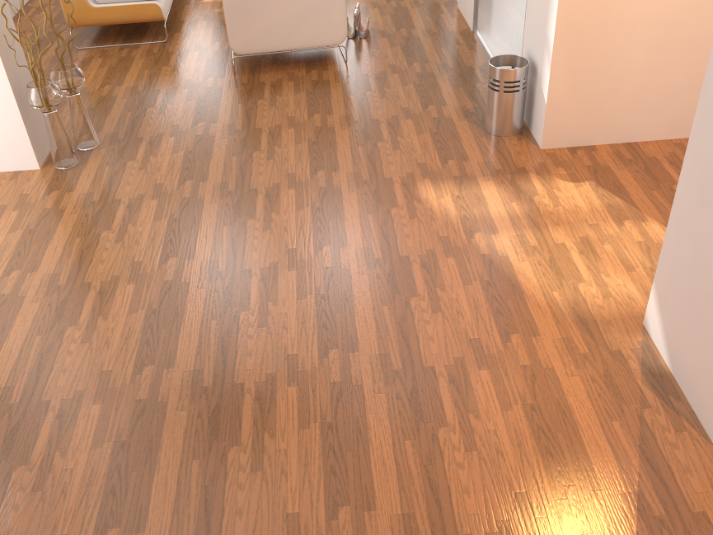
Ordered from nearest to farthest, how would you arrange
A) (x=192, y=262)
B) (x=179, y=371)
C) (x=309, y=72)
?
(x=179, y=371) < (x=192, y=262) < (x=309, y=72)

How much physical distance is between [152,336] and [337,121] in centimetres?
227

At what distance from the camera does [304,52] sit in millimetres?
6066

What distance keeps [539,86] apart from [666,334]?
2.03 metres

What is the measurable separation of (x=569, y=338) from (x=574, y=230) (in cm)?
85

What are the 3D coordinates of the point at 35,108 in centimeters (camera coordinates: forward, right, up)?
(440, -192, 95)

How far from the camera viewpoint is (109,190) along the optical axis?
4.39 m

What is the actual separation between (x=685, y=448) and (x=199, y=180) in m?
3.03

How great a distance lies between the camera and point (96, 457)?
9.12 ft

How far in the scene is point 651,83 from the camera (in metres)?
4.34

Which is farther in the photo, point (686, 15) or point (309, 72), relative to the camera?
point (309, 72)

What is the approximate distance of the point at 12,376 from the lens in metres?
3.16

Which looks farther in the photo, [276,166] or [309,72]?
[309,72]

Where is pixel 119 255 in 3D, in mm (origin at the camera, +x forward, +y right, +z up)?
(3846, -1245, 60)

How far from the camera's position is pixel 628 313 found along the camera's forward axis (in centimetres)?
328

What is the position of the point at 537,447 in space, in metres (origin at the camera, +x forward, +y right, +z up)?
(2.72, 0.67, -0.67)

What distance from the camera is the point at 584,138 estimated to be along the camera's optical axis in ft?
14.8

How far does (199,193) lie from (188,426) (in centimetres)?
181

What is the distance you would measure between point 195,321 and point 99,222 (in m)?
1.13

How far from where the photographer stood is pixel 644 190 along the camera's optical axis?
162 inches

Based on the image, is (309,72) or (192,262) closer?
(192,262)

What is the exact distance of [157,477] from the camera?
2.69m

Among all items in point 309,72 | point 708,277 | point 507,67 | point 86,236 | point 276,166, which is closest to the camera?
point 708,277
